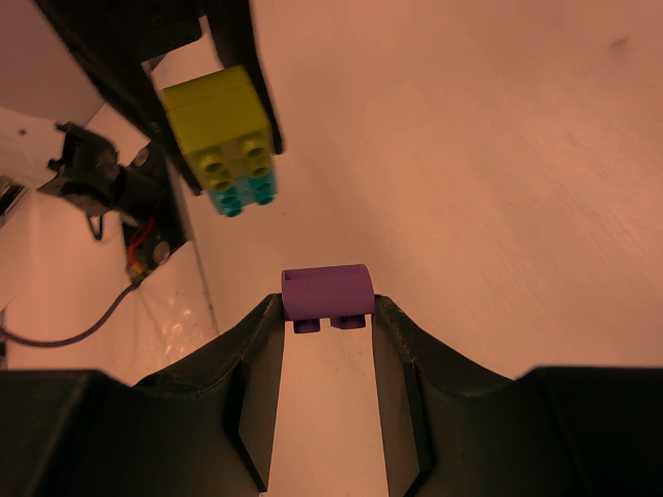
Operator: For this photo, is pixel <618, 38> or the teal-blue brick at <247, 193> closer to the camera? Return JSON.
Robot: {"result": "teal-blue brick at <247, 193>"}
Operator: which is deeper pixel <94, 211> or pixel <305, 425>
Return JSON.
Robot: {"result": "pixel <94, 211>"}
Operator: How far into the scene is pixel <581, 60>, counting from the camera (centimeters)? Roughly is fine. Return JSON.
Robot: {"result_cm": 31}
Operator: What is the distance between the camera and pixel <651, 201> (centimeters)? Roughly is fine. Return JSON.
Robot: {"result_cm": 26}
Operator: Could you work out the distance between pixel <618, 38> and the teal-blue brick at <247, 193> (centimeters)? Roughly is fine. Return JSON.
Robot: {"result_cm": 30}
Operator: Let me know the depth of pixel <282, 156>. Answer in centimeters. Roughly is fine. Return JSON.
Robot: {"result_cm": 46}
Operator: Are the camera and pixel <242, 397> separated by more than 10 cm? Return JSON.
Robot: {"result": false}
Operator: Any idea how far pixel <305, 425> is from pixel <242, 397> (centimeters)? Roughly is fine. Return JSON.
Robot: {"result_cm": 31}
